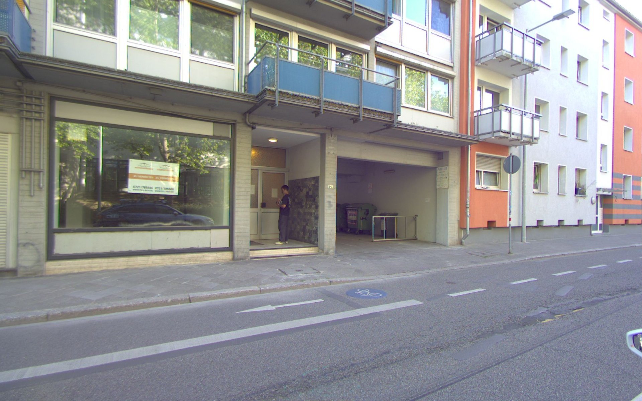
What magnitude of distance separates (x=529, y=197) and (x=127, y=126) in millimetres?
15344

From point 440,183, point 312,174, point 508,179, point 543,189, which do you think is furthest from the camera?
point 543,189

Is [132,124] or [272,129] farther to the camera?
[272,129]

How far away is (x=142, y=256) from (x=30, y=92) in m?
3.62

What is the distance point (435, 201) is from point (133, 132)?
33.0 feet

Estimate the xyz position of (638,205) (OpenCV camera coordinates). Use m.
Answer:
(20.11, 0.17, 20.99)

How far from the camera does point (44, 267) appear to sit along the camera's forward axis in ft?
21.0

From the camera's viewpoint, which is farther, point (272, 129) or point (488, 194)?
point (488, 194)

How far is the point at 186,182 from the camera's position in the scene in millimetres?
15412

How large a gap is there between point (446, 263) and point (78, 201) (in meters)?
11.6

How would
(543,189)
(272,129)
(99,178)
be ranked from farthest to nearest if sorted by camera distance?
(99,178) > (543,189) > (272,129)

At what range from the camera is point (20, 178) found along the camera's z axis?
6127mm

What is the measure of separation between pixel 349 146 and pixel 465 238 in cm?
598

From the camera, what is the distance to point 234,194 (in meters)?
8.16

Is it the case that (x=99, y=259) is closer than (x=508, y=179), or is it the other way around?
(x=99, y=259)

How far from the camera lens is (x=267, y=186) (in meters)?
11.3

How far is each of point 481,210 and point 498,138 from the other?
2.72 m

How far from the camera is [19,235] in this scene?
6.14 m

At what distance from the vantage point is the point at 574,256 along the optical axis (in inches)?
408

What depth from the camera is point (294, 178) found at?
11.1 m

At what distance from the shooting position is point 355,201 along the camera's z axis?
15963mm

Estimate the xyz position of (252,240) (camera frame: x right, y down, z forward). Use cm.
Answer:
(-219, 110, 1014)

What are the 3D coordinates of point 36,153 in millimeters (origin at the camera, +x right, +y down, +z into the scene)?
(-5427, -897, 6227)
